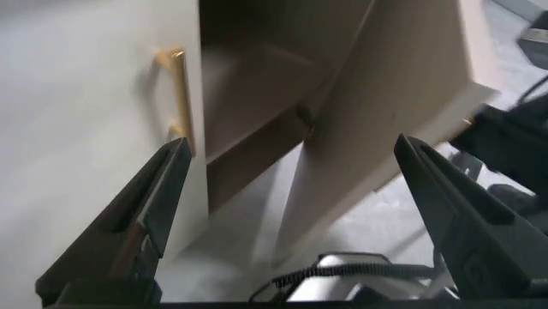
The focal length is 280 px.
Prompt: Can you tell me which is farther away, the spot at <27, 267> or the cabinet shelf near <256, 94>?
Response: The cabinet shelf near <256, 94>.

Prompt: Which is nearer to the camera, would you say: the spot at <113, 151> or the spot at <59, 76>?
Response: The spot at <59, 76>.

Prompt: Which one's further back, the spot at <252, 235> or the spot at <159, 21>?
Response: The spot at <252, 235>.

